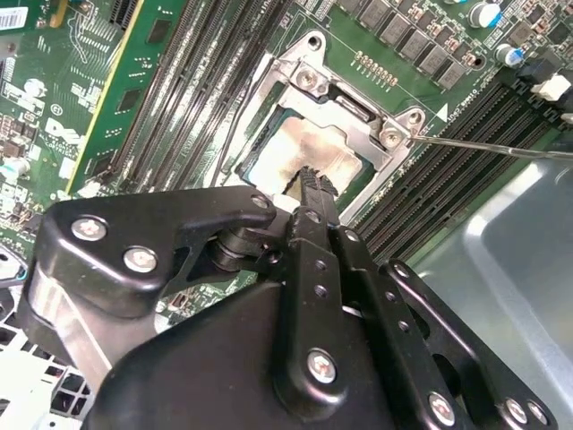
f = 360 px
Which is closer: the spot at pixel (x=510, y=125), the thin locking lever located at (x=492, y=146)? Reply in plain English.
Of the spot at pixel (x=510, y=125) and the thin locking lever located at (x=492, y=146), the shallower in depth is the thin locking lever located at (x=492, y=146).
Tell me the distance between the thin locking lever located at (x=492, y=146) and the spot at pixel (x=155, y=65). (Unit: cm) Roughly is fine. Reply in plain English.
Measured point to point, the thin locking lever located at (x=492, y=146) and the spot at pixel (x=155, y=65) are 13 cm apart.
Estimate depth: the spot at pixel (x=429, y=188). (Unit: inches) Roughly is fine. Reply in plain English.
The range from the camera to the spot at pixel (x=429, y=188) is 7 in.
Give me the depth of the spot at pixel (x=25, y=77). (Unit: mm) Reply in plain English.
Measured from the camera, the spot at pixel (x=25, y=77) is 154 mm away.
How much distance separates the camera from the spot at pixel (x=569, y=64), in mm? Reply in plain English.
The spot at pixel (x=569, y=64) appears at a camera distance of 148 mm.
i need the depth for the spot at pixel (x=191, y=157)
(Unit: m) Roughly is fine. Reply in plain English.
The distance between the lens and the spot at pixel (x=191, y=157) is 0.17 m.
